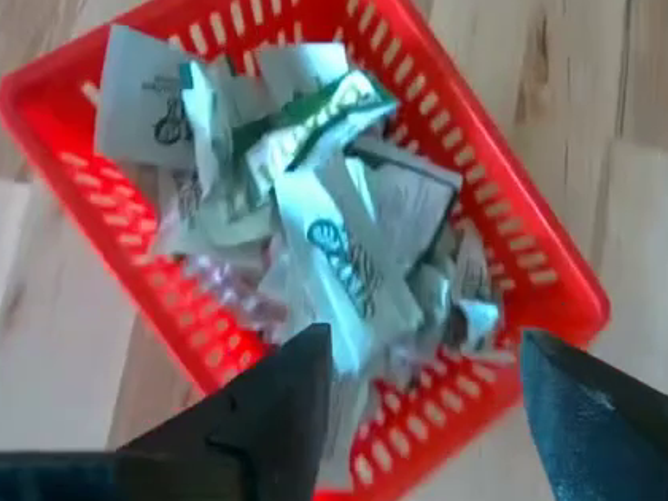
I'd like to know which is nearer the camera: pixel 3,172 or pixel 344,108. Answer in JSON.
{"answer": "pixel 344,108"}

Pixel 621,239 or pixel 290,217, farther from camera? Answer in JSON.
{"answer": "pixel 621,239"}

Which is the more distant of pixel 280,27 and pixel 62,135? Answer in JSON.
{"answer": "pixel 280,27"}

